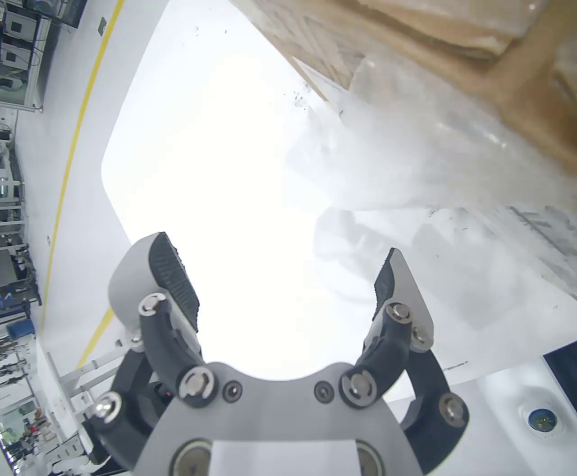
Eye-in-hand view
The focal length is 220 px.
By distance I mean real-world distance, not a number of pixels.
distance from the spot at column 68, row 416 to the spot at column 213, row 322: 159.5 cm
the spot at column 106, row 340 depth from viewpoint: 212.8 cm
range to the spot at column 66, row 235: 229.8 cm
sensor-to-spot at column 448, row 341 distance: 18.6 cm
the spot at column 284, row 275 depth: 25.8 cm
